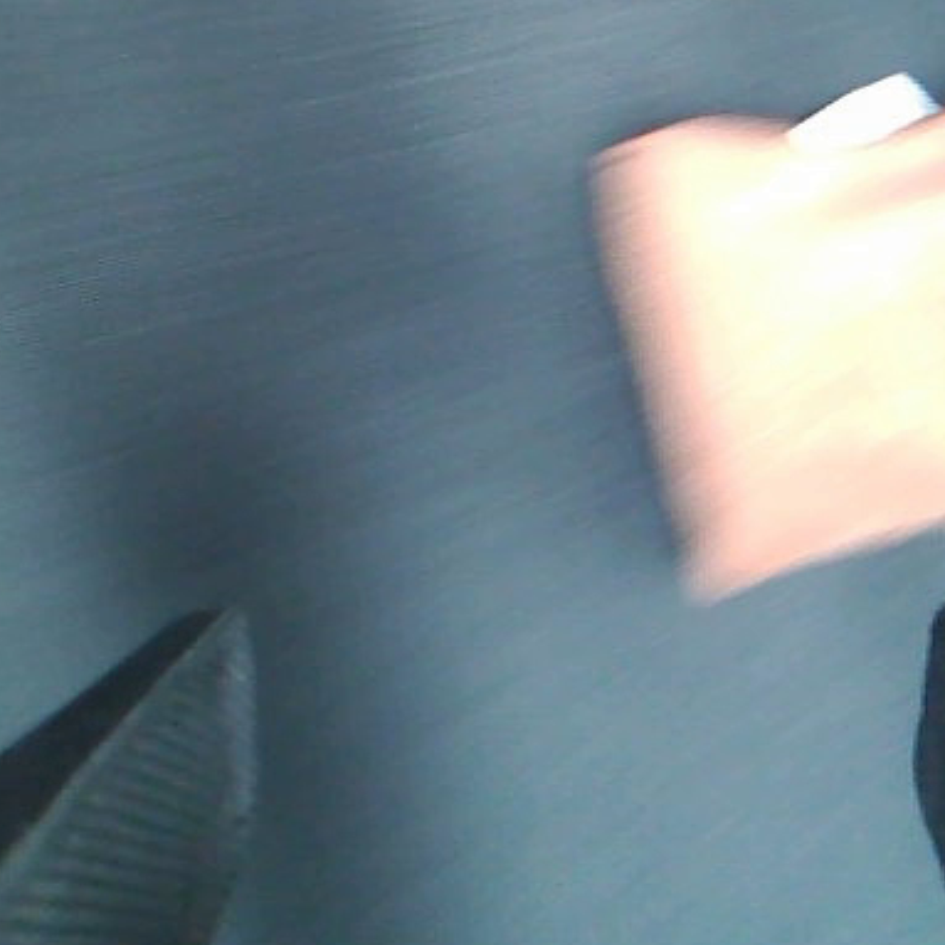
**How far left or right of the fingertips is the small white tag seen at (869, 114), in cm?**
8.7 cm right.

